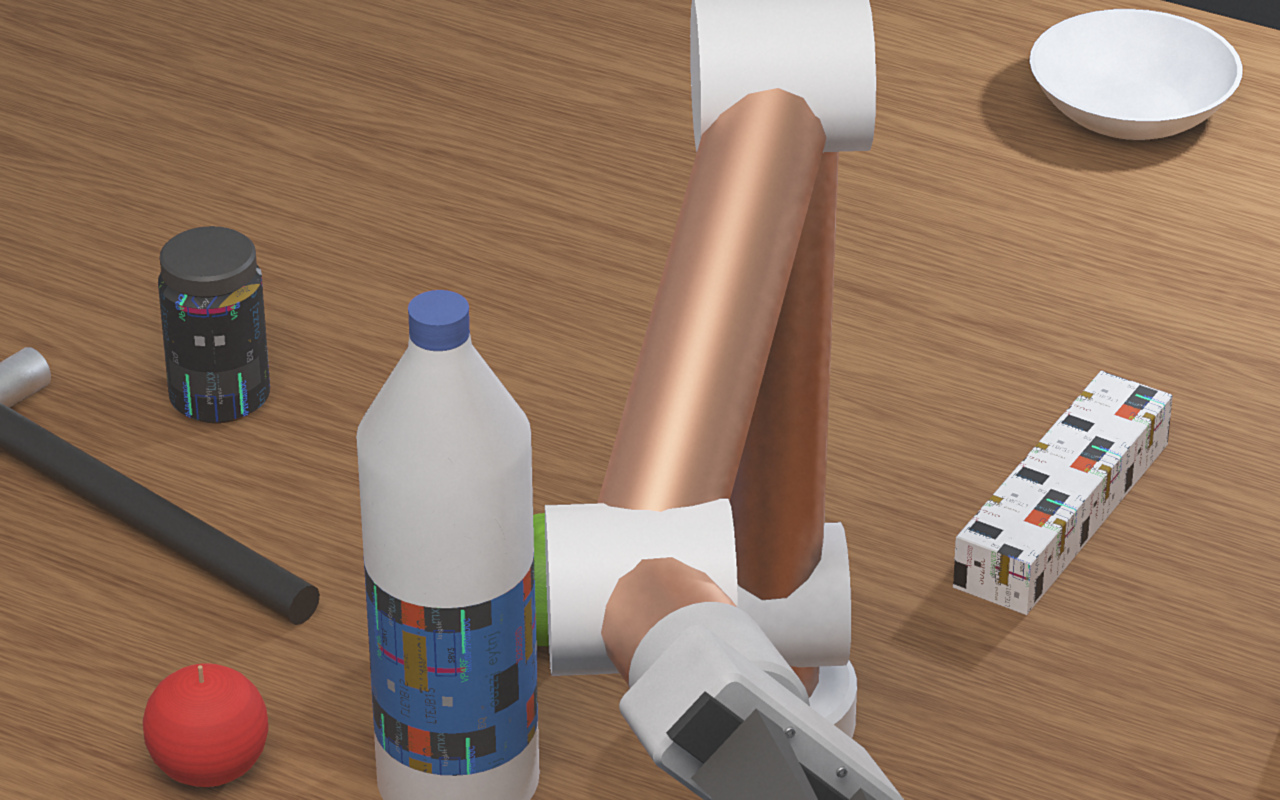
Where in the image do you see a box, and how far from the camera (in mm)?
(1062,492), 2191 mm

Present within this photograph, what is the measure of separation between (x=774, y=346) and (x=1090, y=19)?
802 mm

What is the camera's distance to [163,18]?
8.827 feet

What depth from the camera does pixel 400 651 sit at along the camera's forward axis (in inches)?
76.96

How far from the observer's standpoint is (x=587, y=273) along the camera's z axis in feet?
7.992

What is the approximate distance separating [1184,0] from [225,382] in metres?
2.150

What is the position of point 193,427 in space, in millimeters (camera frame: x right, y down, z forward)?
(-271, 17, 2306)

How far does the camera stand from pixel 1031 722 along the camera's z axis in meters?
2.089

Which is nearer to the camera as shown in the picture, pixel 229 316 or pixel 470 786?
pixel 470 786

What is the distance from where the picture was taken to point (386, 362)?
7.740 ft

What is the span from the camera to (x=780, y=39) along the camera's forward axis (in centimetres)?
178.7

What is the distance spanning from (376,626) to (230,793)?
0.152 metres

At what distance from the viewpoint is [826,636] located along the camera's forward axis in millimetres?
2003

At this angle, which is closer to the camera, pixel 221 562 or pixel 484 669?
pixel 484 669

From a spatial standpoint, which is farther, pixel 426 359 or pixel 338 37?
pixel 338 37

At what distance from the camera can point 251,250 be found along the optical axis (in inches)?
89.13

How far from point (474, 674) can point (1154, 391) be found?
52.3 cm

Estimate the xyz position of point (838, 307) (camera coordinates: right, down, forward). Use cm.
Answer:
(12.6, -5.9, 240.5)

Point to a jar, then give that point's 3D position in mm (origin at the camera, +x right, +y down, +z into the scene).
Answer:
[213,324], at (-254, -45, 2258)
